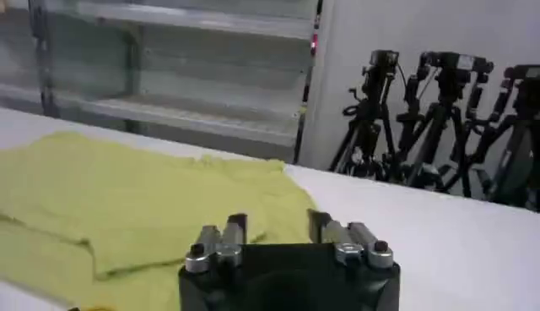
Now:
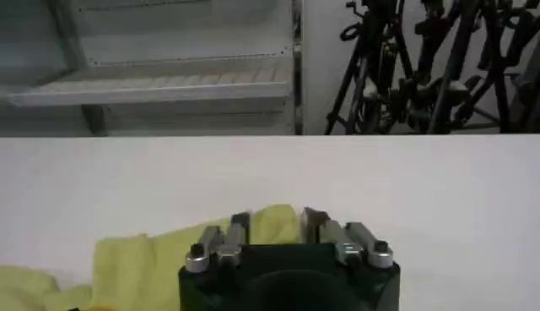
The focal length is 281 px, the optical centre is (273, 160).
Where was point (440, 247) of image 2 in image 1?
[339, 220]
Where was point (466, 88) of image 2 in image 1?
[438, 172]
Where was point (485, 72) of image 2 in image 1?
[456, 164]
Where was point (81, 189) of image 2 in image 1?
[149, 162]
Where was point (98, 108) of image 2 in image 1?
[138, 126]
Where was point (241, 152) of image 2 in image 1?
[247, 164]
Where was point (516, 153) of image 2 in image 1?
[412, 197]
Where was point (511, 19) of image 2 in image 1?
[477, 127]
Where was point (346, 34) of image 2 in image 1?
[347, 111]
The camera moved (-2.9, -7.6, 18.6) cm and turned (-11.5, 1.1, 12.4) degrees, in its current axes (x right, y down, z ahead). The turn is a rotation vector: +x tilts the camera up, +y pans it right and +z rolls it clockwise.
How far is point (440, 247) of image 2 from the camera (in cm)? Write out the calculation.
Same point in image 1: (339, 220)
Lens distortion: small
With the camera's turn undone = (339, 220) rotated by (11.5, -1.1, -12.4) degrees = (337, 148)
Parallax in x = 337 - 440 = -103 px
Pixels from centre = 337 - 273 = 64 px
Depth = (focal length * move right - pixels from centre * move ahead) / parallax = (281 * (-2.9) - 64 * 18.6) / (-103) = (-814.9 - 1190.4) / (-103) = -2005.3 / (-103) = 19.5 cm
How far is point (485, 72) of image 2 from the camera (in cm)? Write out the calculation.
Same point in image 1: (456, 164)
Lens distortion: small
With the camera's turn undone = (456, 164) rotated by (11.5, -1.1, -12.4) degrees = (444, 68)
Parallax in x = 444 - 485 = -41 px
Pixels from centre = 444 - 273 = 171 px
Depth = (focal length * move right - pixels from centre * move ahead) / parallax = (281 * (-2.9) - 171 * 18.6) / (-41) = (-814.9 - 3180.6) / (-41) = -3995.5 / (-41) = 97.5 cm
